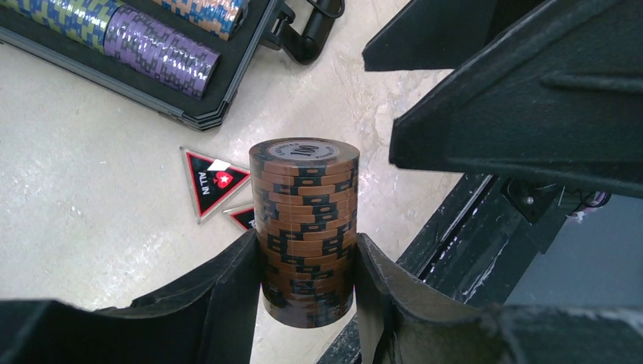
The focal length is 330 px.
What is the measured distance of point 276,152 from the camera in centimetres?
11.5

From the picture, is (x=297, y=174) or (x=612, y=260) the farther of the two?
(x=612, y=260)

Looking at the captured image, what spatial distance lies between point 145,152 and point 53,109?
0.073 metres

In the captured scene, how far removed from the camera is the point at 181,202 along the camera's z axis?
11.40 inches

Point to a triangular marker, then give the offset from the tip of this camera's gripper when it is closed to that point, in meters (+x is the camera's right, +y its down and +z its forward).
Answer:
(212, 181), offset (-0.094, -0.026, 0.144)

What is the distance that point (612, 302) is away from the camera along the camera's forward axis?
1.554ft

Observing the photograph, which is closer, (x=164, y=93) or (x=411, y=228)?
(x=164, y=93)

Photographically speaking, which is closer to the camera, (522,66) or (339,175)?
(522,66)

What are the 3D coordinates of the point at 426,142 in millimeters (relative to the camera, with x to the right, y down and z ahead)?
(25, -10, 82)

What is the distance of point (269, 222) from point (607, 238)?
56.4 centimetres

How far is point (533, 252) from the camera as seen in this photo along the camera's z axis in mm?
422

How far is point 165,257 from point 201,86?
15.3 cm

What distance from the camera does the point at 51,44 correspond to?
0.215 meters

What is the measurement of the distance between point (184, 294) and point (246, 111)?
254 mm

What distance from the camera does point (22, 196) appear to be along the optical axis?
252 mm

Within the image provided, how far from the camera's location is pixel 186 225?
0.955ft

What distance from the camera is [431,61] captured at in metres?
0.156

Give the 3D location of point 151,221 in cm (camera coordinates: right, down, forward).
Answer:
(-15.1, 3.3, 28.2)
